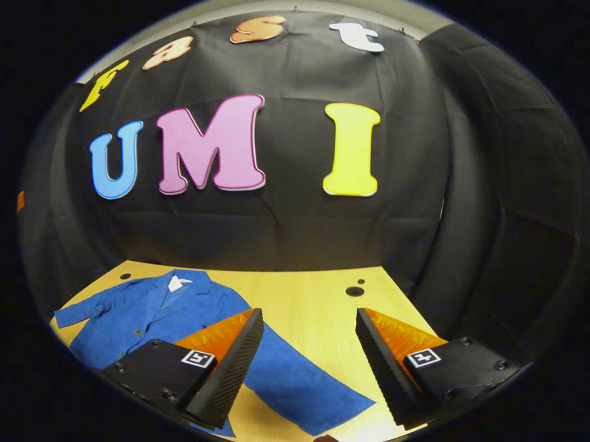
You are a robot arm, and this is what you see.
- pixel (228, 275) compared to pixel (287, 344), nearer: pixel (287, 344)
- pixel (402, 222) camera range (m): 0.56
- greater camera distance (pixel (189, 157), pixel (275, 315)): pixel (189, 157)
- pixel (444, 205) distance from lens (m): 0.52
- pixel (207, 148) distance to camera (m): 0.49
